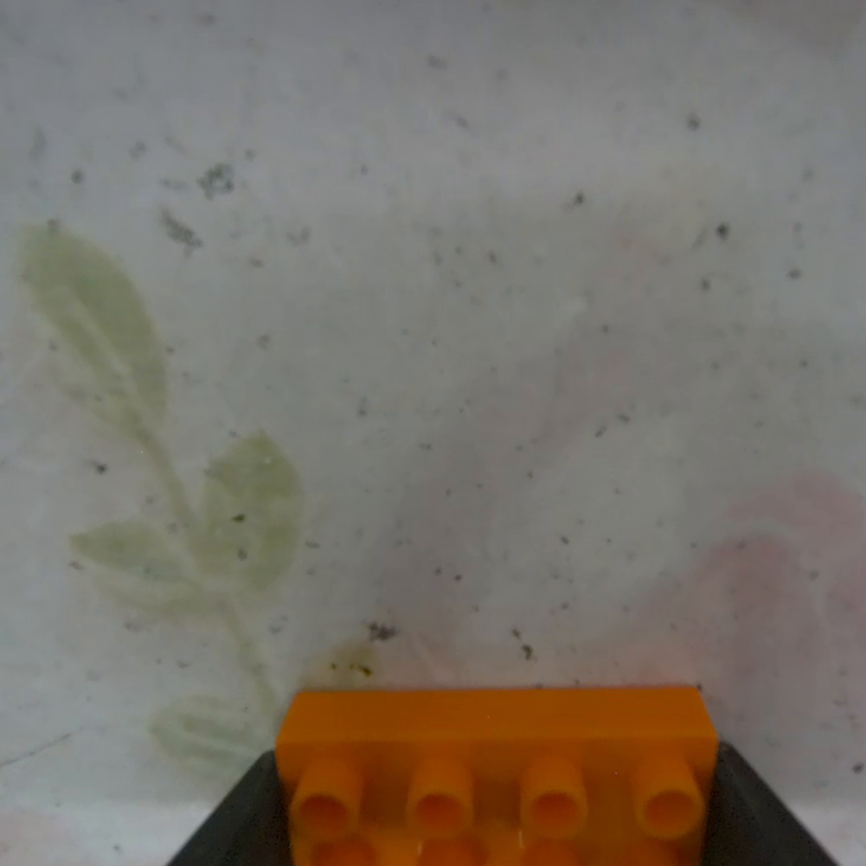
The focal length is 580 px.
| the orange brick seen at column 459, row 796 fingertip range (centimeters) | 1.6 |
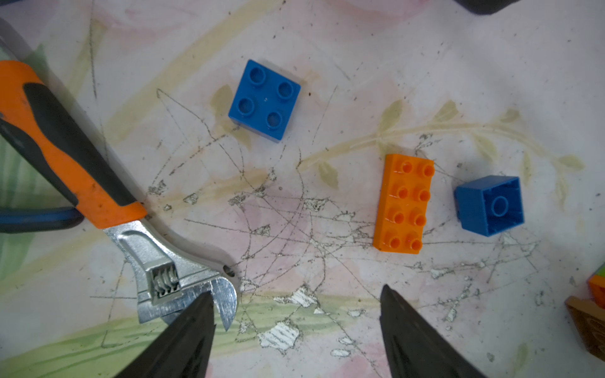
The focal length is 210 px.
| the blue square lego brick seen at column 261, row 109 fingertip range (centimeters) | 9.3 |
